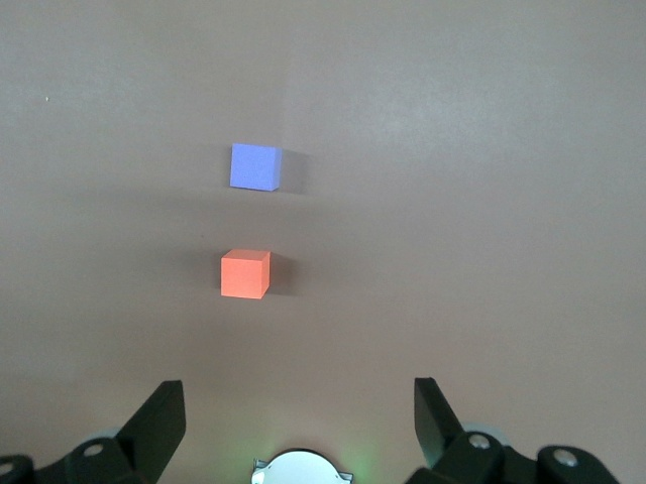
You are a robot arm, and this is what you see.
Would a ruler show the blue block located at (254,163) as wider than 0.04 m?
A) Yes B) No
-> A
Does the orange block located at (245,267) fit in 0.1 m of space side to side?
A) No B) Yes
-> B
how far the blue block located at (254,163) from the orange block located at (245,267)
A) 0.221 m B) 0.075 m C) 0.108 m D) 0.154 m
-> D
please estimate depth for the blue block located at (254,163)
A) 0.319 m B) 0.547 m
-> B
